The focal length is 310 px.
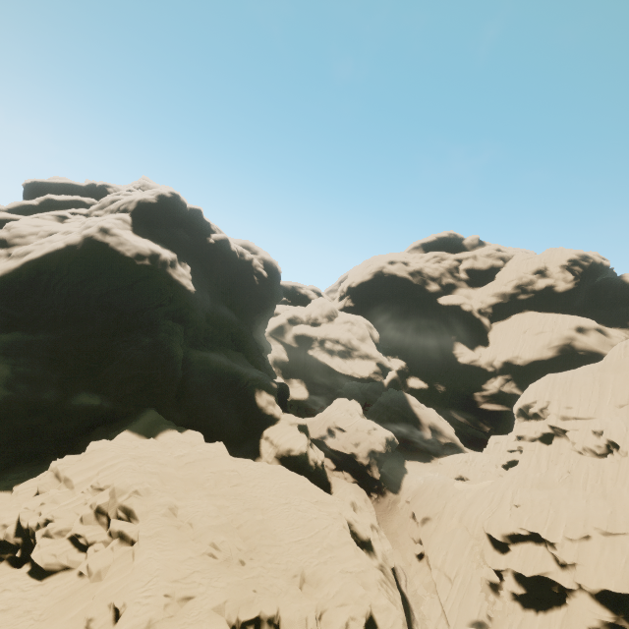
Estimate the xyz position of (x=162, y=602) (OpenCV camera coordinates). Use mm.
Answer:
(-6891, 13091, 14273)

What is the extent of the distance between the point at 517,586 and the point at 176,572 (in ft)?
113

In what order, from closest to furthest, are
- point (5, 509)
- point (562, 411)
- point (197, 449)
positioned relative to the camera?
point (5, 509) < point (197, 449) < point (562, 411)

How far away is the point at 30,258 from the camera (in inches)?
1298

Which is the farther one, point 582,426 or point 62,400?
point 582,426

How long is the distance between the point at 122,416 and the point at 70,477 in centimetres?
1134

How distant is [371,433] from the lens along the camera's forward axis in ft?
193

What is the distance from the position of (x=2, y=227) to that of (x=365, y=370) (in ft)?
223

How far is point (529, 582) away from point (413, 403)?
161 ft

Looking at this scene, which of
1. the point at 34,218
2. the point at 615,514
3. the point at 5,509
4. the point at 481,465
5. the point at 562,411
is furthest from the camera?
the point at 481,465

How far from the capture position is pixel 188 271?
149 ft

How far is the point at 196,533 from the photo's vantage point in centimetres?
1959

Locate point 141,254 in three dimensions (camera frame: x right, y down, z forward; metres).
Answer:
(-21.41, -7.46, 38.81)

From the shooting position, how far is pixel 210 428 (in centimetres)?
3856

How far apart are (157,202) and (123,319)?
69.2 ft

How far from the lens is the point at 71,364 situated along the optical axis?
32125 mm

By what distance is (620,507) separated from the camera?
1249 inches

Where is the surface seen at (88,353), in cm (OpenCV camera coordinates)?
(-2436, 419, 3397)

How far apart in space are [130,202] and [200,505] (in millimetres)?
42631

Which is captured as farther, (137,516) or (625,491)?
(625,491)

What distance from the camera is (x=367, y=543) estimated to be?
33.9 metres

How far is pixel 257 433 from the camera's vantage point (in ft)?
137

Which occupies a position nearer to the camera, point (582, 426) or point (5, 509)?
point (5, 509)
